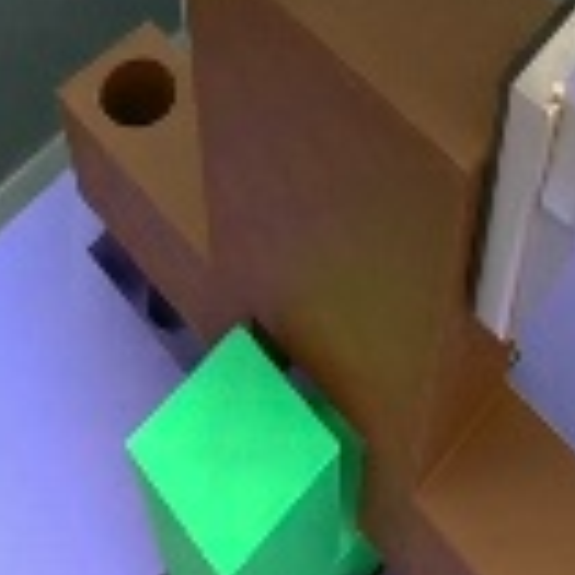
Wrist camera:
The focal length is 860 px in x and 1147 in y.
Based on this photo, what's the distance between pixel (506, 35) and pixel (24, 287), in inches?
7 inches.
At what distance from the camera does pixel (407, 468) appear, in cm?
16 centimetres.
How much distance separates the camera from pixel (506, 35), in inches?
5 inches.
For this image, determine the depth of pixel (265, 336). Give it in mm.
189 millimetres.
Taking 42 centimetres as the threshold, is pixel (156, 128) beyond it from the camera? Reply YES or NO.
NO.
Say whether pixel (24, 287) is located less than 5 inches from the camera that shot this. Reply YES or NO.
NO.
